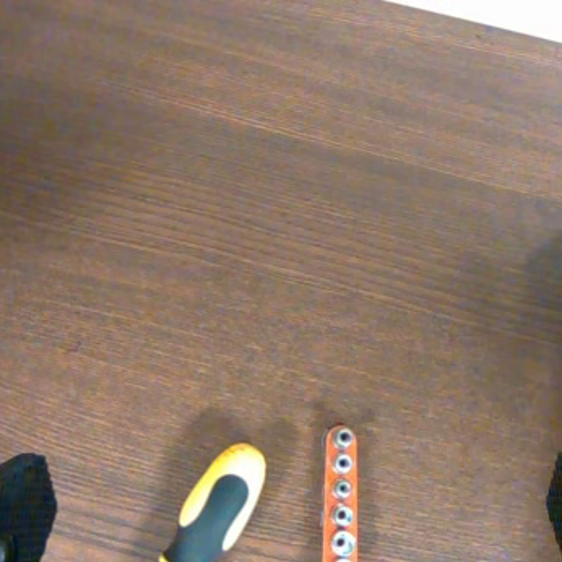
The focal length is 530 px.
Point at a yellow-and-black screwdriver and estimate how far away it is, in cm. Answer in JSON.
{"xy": [218, 505], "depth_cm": 24.6}
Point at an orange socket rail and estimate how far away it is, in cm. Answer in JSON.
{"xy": [341, 440], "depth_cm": 27.2}
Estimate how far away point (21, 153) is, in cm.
33.8
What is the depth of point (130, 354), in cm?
29.7
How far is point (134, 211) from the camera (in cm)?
33.0
